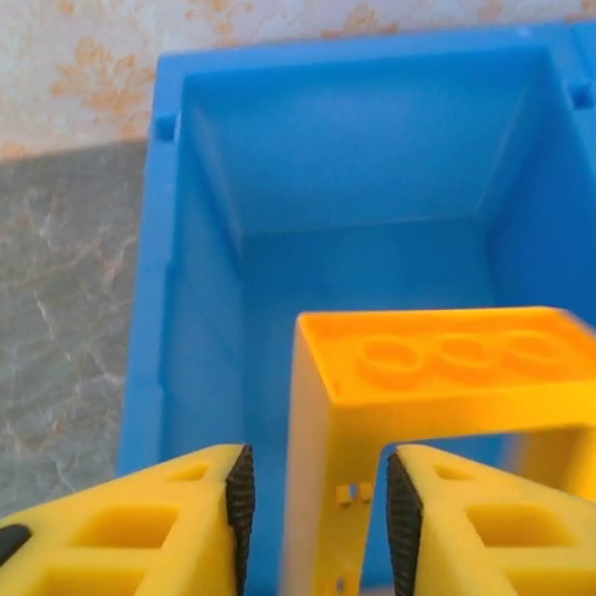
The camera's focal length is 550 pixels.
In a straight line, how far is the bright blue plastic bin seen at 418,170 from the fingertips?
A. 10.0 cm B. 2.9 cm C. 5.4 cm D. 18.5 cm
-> D. 18.5 cm
